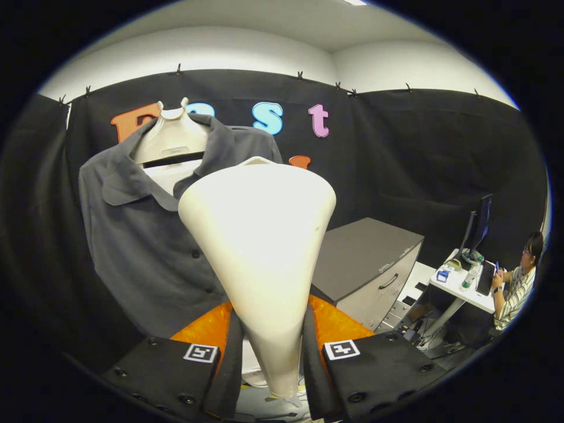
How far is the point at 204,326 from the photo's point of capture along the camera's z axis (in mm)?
82

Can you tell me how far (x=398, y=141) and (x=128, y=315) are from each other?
180.7 cm

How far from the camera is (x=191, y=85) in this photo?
2.730 ft

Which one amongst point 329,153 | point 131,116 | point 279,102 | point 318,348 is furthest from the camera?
point 329,153

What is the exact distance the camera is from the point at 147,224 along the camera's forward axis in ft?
0.93

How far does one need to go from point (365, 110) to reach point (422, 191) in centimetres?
90.1

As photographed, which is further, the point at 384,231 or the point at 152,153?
the point at 384,231

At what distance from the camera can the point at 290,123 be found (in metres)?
1.22

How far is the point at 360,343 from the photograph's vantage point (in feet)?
0.19

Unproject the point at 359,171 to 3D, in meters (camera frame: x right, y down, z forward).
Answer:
(0.685, -0.409, 1.566)

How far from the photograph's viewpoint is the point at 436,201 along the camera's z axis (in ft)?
3.54

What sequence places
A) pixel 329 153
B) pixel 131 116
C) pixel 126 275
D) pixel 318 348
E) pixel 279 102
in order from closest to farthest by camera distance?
pixel 318 348, pixel 126 275, pixel 131 116, pixel 279 102, pixel 329 153

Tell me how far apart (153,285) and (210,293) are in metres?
0.13

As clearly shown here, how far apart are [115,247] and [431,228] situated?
1700 mm

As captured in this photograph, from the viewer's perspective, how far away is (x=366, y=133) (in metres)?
1.41

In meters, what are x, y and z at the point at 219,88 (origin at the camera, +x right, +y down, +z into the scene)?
(-0.375, -0.894, 0.923)

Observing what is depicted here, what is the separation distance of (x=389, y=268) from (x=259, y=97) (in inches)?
51.10

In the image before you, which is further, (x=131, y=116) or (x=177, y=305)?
(x=131, y=116)

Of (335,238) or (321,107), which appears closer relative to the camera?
(335,238)

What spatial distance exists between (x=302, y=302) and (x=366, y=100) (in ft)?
6.03

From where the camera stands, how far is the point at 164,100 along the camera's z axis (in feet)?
2.59

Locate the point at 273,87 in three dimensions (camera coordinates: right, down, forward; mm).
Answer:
(-45, -1006, 1086)

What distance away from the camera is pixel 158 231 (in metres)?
0.29
